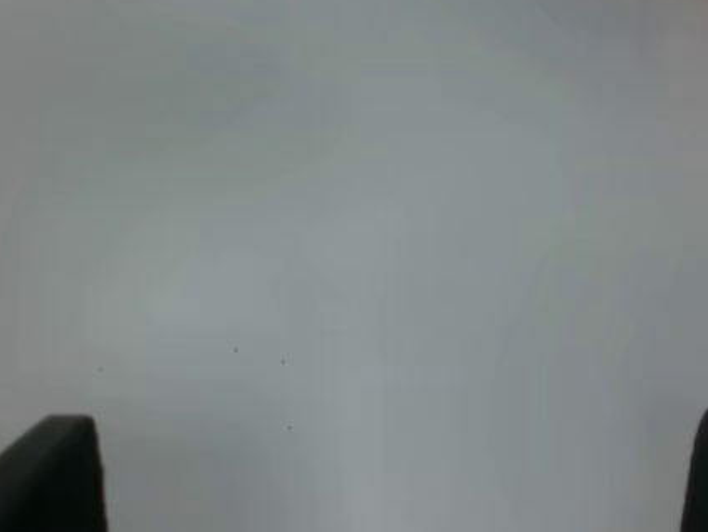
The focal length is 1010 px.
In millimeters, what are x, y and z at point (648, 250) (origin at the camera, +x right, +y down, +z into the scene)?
(108, -6, 371)

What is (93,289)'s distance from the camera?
353 millimetres

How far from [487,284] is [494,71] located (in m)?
0.093

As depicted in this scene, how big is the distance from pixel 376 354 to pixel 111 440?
0.299 feet

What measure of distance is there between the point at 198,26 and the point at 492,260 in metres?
0.150

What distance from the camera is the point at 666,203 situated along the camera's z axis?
14.96 inches

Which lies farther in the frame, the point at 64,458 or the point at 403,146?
the point at 403,146

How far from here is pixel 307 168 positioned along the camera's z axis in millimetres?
378

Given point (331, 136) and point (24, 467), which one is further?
point (331, 136)

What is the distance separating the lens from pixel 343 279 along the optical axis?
360 millimetres

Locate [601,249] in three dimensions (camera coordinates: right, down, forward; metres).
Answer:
(0.090, -0.006, 0.371)

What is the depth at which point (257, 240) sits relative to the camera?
14.33 inches

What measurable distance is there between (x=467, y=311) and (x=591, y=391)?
50 millimetres

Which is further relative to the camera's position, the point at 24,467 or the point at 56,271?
the point at 56,271

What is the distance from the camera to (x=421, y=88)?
1.296ft

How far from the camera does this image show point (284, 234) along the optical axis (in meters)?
0.366

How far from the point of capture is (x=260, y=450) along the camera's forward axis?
0.333 m

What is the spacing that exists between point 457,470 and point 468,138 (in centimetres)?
12.7

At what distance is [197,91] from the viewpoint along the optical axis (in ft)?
1.276

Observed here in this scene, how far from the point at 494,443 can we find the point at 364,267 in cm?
7.6

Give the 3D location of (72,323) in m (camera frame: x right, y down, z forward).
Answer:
(-0.095, 0.019, 0.348)
